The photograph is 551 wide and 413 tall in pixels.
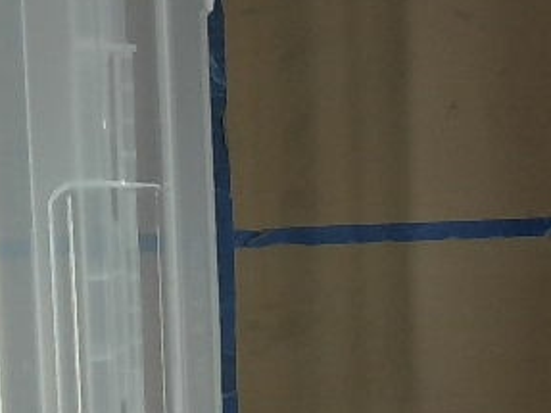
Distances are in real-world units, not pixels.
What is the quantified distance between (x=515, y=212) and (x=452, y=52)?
92mm

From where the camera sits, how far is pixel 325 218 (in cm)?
48.0

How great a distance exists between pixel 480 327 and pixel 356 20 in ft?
0.584

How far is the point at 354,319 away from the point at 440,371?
0.182 feet

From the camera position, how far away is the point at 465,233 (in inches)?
19.22

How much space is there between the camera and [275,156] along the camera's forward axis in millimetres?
474

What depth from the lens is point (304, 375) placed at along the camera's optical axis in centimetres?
48.5

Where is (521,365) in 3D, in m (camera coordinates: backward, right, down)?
(-0.497, 0.133, 0.087)

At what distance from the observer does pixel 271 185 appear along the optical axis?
0.475 meters

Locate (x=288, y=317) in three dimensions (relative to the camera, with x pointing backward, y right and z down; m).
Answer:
(-0.482, 0.007, 0.060)

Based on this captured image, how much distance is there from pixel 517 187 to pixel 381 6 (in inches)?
4.74

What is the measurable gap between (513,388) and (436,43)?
0.628 feet

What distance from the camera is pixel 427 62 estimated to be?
47.9 cm

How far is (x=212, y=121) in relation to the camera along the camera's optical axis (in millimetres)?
468

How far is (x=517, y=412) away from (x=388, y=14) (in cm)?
22.6

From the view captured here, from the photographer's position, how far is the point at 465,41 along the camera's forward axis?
1.575ft

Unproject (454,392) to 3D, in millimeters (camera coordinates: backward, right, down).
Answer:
(-494, 97, 101)

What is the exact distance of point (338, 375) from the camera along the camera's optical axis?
1.598ft
